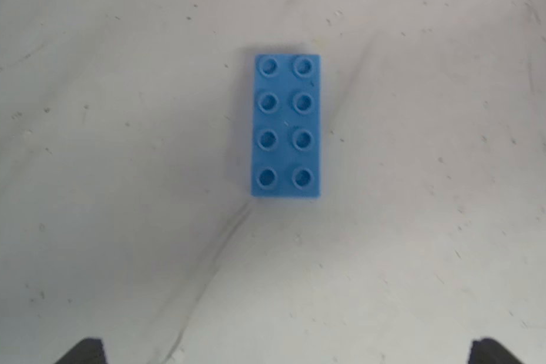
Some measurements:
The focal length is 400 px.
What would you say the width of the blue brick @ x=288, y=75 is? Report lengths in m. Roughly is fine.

0.03 meters or so.

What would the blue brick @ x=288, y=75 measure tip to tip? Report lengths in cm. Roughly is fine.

6 centimeters or so.

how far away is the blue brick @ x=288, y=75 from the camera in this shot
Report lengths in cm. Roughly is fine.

The blue brick @ x=288, y=75 sits about 19 centimeters away.

